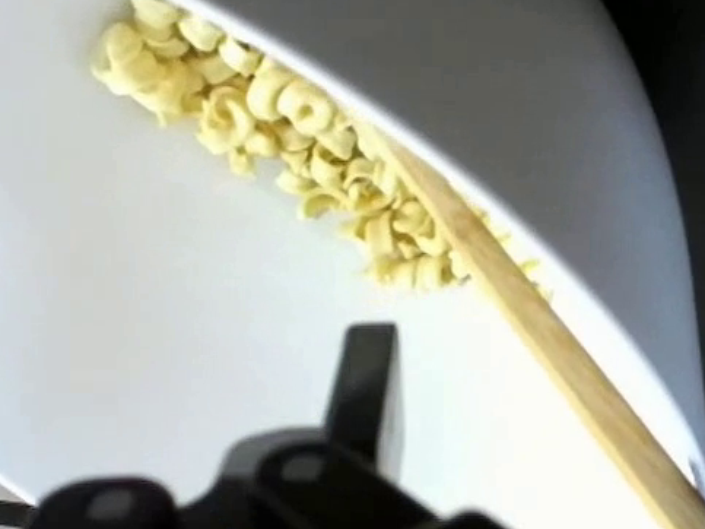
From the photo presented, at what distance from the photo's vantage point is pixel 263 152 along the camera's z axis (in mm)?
434

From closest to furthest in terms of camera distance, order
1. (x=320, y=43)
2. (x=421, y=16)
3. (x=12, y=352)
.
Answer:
(x=320, y=43)
(x=421, y=16)
(x=12, y=352)

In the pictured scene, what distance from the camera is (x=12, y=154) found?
0.40 metres

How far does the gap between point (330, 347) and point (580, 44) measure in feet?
0.70

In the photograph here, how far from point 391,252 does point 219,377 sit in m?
0.08

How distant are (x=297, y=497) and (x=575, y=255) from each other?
95 mm

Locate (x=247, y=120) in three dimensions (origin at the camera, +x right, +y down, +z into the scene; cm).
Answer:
(-3.9, -5.4, 41.5)

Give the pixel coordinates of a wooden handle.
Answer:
(565, 354)

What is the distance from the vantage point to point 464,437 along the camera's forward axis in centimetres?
40.6

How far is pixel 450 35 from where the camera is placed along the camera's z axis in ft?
0.69

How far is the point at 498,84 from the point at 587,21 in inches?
2.80

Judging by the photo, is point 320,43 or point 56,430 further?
point 56,430

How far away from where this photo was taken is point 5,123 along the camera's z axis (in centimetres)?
39.0

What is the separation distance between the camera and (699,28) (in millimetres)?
325

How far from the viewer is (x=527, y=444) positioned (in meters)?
0.39

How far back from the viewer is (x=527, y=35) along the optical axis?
23.1cm

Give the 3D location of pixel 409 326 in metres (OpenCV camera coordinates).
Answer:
(0.023, 0.025, 0.431)

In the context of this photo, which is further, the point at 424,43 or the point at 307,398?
the point at 307,398
